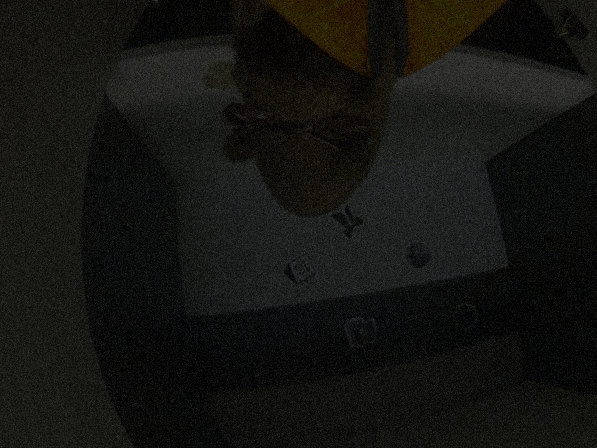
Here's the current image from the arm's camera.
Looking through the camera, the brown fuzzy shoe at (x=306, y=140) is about 0.15 m away.
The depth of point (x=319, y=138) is 0.15 m.
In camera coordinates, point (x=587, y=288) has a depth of 0.30 m.
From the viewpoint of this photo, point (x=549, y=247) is 0.37 m away.
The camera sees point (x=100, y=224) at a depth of 0.23 m.
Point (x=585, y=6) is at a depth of 0.20 m.
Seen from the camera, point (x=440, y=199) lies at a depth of 0.49 m.
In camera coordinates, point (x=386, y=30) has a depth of 0.10 m.
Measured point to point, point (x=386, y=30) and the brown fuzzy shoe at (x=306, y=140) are 0.06 m apart.
